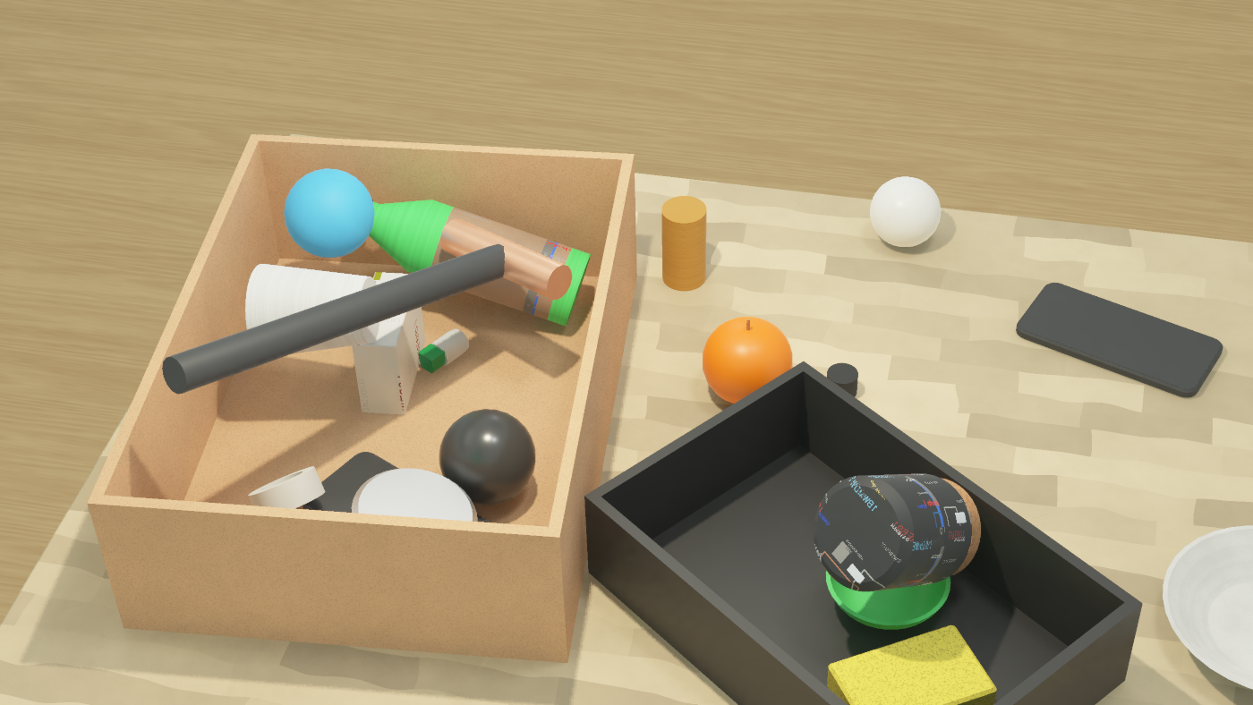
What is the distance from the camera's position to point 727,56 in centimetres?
314.4

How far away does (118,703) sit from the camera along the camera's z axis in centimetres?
127.4

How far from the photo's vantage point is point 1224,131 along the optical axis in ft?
9.72

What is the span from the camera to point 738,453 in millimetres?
1385

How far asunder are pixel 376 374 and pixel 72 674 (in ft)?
0.99

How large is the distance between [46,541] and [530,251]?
117.9 centimetres

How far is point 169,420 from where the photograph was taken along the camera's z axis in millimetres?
1364

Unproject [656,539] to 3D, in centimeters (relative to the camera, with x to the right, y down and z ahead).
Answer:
(2.1, 13.0, 136.7)

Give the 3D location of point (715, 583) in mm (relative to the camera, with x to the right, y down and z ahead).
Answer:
(60, 156, 1336)

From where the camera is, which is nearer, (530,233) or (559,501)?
(559,501)

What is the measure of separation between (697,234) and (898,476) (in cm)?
34.9

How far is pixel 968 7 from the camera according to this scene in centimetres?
323.7

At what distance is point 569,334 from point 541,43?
67.92 inches

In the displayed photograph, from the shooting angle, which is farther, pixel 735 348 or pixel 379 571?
pixel 735 348

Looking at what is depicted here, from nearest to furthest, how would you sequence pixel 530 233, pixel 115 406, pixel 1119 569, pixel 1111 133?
pixel 1119 569 → pixel 530 233 → pixel 115 406 → pixel 1111 133

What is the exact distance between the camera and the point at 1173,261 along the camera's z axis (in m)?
1.59

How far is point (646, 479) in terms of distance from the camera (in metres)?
1.32

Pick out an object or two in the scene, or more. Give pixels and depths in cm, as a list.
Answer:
- plug (443,350): 149.4 cm
